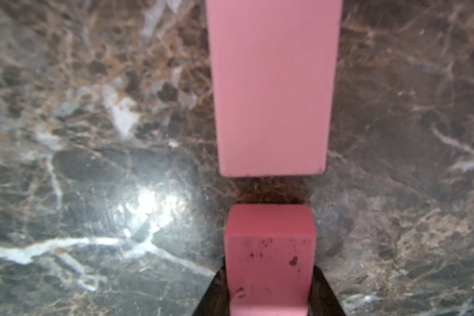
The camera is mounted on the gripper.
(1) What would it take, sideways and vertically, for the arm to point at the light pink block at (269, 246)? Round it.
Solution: Right by 0 centimeters, up by 3 centimeters.
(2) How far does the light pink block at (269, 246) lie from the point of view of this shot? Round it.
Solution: 7 centimeters.
